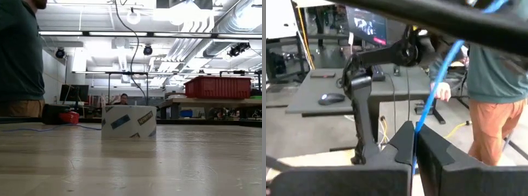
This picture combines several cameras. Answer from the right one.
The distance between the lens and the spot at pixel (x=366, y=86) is 50.5 cm.
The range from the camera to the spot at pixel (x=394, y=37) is 84.6 cm.
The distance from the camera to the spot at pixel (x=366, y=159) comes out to 58.3 cm.
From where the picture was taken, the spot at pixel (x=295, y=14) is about 243.1 cm away.
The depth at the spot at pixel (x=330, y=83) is 109.1 cm.
